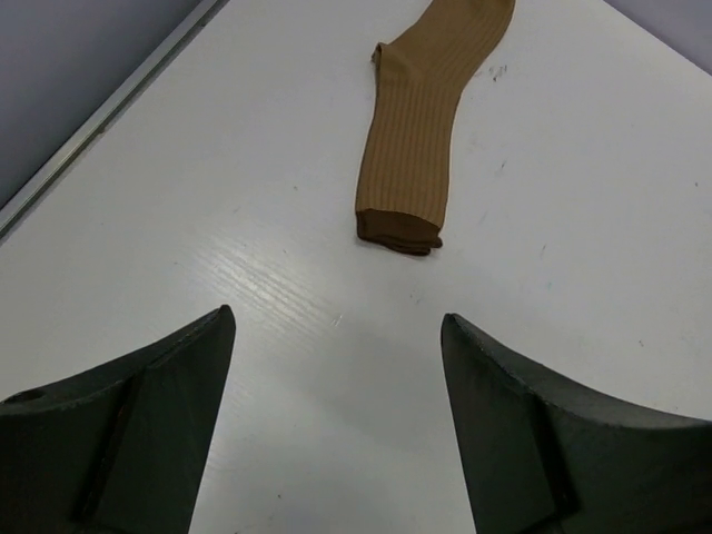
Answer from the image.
If I'm looking through this camera, how far away is pixel x=328, y=253?
Answer: approx. 36 cm
Is the distance from the camera to pixel x=22, y=49 greater than the distance to pixel x=643, y=56?
Answer: no
Hey, which is nearer the camera, pixel x=275, y=298 or pixel x=572, y=500?
Answer: pixel x=572, y=500
In this image, which is closer: pixel x=263, y=313 or pixel x=124, y=377?
Answer: pixel x=124, y=377
What's the as-the-crow-flies distance from pixel x=328, y=253 to pixel x=643, y=56?
Answer: approx. 43 cm
